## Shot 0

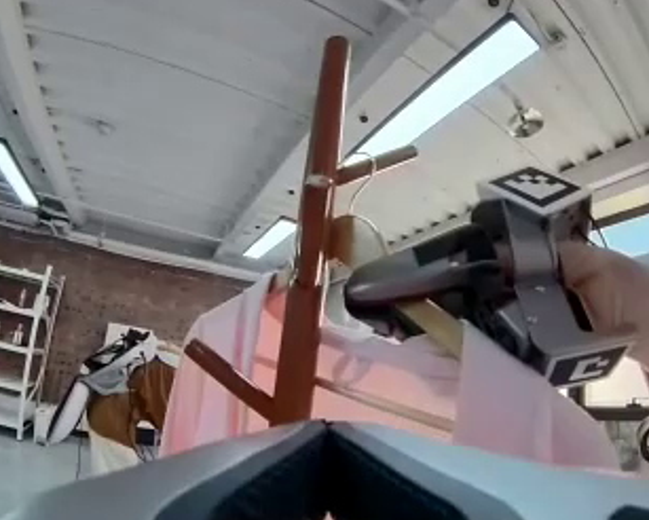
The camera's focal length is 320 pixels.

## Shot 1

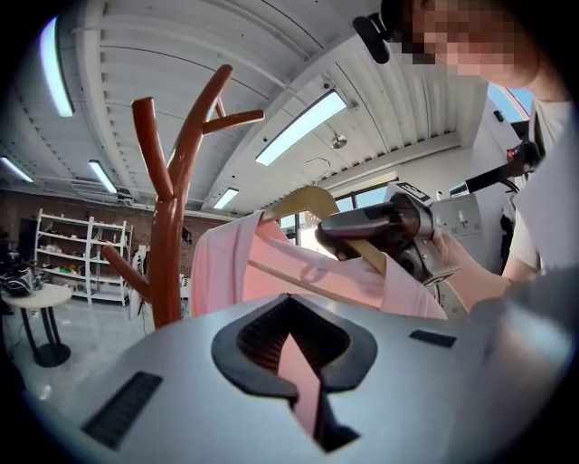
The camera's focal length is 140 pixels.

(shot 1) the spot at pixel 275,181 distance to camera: 3.0 m
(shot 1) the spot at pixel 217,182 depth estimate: 2.4 m
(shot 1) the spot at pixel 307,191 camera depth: 0.2 m
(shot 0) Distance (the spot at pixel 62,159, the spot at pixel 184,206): 1.3 m
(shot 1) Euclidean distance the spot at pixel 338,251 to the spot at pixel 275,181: 3.0 m
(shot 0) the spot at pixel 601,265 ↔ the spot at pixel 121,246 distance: 4.5 m
